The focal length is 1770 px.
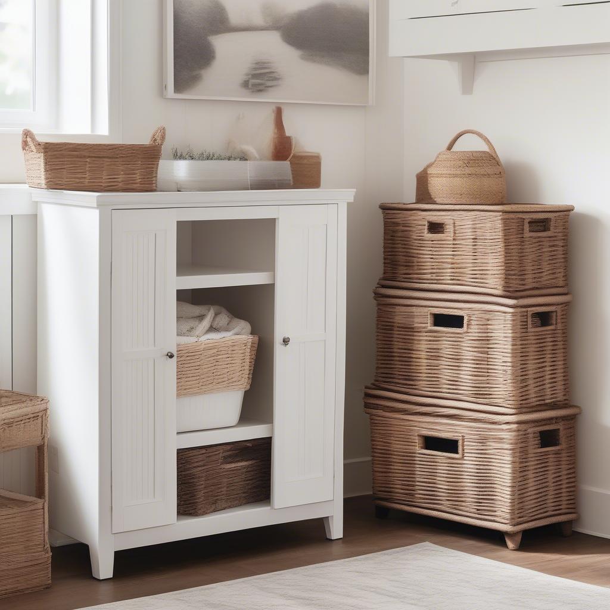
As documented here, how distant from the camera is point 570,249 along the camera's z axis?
5473 millimetres

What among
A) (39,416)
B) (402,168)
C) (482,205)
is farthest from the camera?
(402,168)

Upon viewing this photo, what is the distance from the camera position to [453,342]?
209 inches

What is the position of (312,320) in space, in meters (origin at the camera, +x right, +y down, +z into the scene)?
(0.02, 0.05, 5.12)

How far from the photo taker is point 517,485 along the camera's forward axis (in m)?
5.14

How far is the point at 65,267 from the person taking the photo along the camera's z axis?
4.67m

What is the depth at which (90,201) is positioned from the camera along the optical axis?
4396 millimetres

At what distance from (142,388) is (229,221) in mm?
865

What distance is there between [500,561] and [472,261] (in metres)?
0.90

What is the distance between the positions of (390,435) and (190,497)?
0.94m

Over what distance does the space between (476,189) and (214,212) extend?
3.11 feet

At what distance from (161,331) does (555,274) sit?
52.7 inches

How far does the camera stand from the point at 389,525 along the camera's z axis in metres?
5.59

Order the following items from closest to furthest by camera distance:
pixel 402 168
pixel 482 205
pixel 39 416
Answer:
pixel 39 416
pixel 482 205
pixel 402 168

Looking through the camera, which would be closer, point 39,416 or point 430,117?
point 39,416

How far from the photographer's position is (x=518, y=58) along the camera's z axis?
18.2ft

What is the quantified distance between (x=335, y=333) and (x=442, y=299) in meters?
0.37

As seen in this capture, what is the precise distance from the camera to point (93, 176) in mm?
4500

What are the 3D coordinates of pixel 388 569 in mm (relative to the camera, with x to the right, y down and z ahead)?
(226, 718, 4801)

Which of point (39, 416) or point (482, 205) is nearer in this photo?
point (39, 416)

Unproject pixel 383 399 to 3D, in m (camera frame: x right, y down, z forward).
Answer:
(0.25, 0.30, 5.61)

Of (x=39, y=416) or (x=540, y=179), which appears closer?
(x=39, y=416)

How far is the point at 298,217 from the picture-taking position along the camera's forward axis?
5.01 metres
